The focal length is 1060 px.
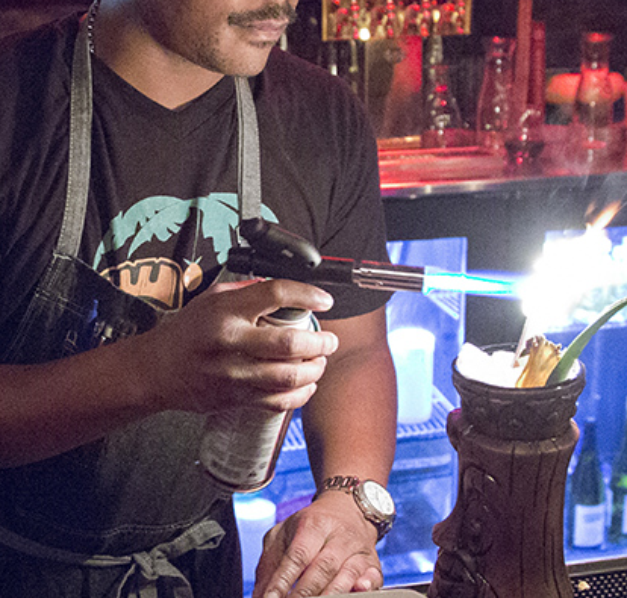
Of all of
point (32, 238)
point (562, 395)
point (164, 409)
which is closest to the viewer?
point (562, 395)

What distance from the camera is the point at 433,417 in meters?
3.01

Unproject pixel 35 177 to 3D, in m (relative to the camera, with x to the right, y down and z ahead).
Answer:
(-0.37, -0.16, 1.39)

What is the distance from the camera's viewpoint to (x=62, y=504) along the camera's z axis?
57.0 inches

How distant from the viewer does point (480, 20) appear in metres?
3.26

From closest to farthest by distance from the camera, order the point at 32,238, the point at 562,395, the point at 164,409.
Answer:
1. the point at 562,395
2. the point at 164,409
3. the point at 32,238

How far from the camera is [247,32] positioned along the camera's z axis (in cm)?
139

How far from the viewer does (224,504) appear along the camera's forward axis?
1648 millimetres

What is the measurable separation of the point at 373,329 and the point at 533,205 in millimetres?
1276

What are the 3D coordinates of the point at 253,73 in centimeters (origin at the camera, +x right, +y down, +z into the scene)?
(-8, -30, 142)

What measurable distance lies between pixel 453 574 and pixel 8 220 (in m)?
0.75

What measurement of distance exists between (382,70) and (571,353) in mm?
2214

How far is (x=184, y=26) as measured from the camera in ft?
4.55

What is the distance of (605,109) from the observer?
316cm

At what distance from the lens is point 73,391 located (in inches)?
46.4

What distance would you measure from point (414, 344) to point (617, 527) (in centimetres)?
85

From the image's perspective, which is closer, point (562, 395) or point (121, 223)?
point (562, 395)

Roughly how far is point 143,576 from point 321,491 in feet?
1.14

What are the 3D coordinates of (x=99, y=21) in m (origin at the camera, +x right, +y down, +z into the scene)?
(-0.30, -0.39, 1.48)

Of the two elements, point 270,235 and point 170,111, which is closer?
point 270,235

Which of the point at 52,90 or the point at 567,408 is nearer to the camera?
the point at 567,408

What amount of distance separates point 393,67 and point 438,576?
225 cm

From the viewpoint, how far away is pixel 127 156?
144cm
